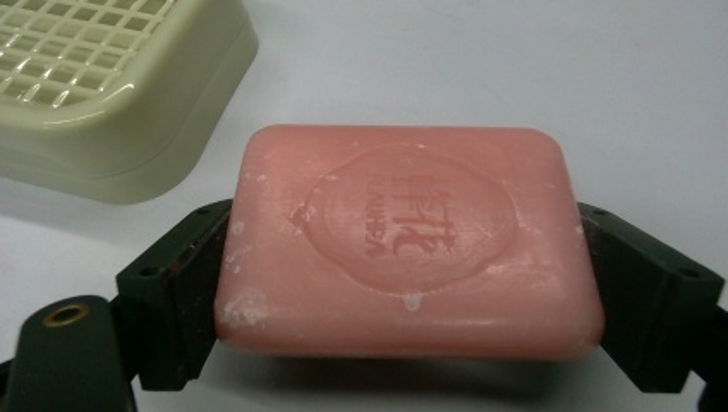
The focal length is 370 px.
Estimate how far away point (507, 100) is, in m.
0.131
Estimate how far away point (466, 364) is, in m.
0.092
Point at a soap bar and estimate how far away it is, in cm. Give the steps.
Location: (407, 241)
Endpoints: (228, 239), (583, 244)
Size in the image = √((583 - 228)² + (244 - 239)²) = 355 px
Actual size ≈ 6.8 cm
Distance = focal length · actual size / size in the image = 370 · 6.8 / 355 = 7.1 cm
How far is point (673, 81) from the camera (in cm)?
13.5
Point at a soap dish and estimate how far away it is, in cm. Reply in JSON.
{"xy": [110, 88], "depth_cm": 8.9}
